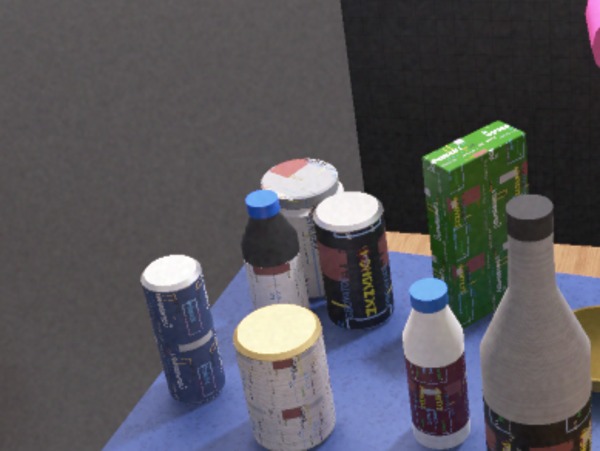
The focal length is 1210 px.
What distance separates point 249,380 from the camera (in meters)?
1.005

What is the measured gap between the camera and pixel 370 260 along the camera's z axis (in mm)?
1124

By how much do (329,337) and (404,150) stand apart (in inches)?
16.39

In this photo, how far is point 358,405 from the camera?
3.535 ft

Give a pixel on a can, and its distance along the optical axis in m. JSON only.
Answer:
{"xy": [184, 328], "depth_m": 1.061}

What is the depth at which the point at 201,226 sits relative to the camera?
256.4 cm

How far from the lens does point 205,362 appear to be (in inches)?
42.83

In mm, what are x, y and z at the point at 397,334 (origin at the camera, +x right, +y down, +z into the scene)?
(93, 104, 1155)

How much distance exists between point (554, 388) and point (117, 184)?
2.063m

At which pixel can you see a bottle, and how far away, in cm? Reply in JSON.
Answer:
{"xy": [272, 255], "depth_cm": 111.8}

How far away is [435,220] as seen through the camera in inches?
43.39

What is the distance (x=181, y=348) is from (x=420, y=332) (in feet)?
0.756

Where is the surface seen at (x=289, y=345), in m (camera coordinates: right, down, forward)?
(-0.009, 0.097, 0.986)

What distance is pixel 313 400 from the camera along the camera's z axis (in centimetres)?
101.2

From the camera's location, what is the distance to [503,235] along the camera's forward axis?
44.35 inches
